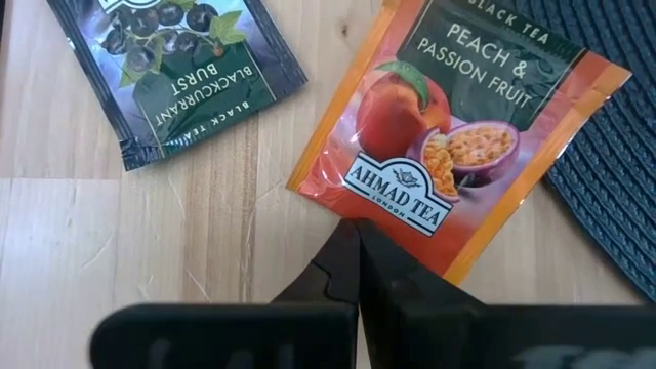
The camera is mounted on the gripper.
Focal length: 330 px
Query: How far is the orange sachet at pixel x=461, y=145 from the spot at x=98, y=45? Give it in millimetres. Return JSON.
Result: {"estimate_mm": 122}
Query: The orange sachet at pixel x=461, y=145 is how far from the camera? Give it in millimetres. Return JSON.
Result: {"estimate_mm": 95}
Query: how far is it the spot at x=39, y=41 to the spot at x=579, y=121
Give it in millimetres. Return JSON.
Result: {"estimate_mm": 175}
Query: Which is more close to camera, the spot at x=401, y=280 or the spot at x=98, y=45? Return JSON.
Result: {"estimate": "spot at x=401, y=280"}
